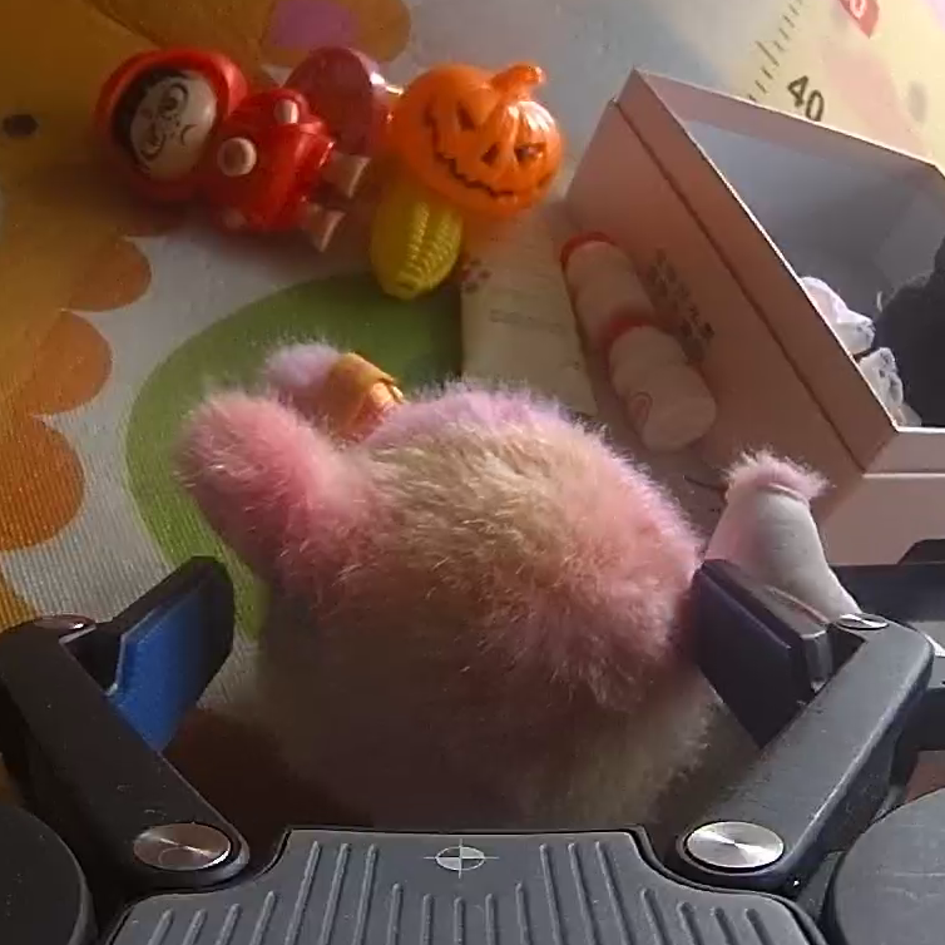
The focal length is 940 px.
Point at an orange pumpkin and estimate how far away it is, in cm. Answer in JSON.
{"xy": [470, 133], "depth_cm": 29.1}
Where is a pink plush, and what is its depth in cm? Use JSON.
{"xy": [470, 643], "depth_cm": 11.4}
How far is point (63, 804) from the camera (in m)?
0.068
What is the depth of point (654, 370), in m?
0.294
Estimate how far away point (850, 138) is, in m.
0.408
